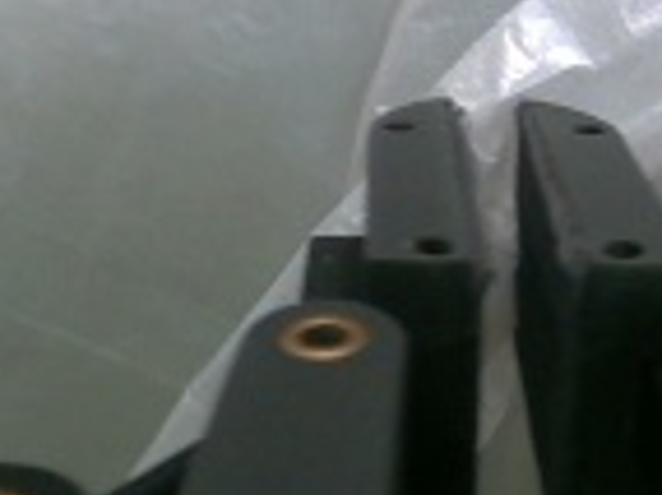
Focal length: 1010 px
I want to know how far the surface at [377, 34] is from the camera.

Relative to the camera, the surface at [377, 34] sits at a depth of 14.4 cm.

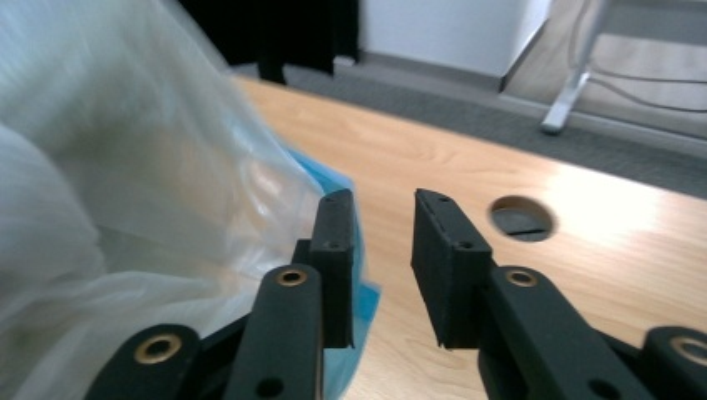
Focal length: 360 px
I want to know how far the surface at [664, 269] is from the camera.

Relative to the camera, the surface at [664, 269] sits at a depth of 24.1 cm.

